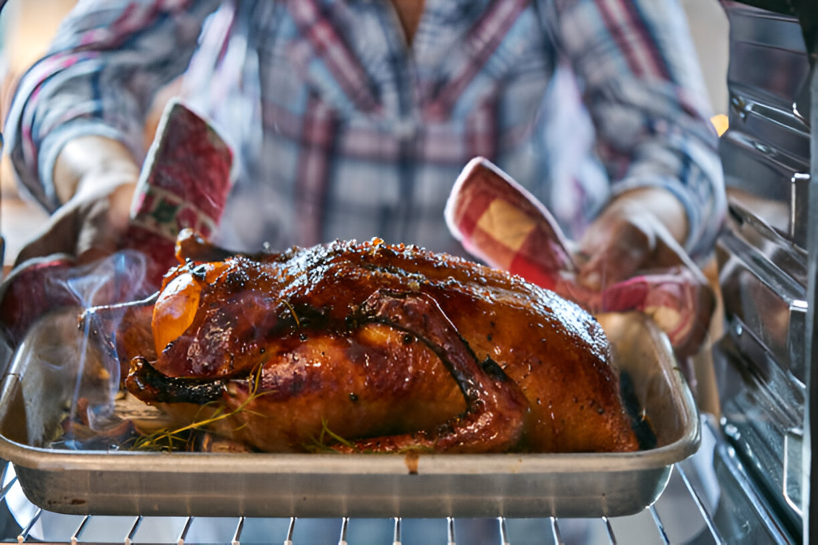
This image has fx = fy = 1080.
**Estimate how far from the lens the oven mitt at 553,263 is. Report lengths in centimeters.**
71.2 cm.

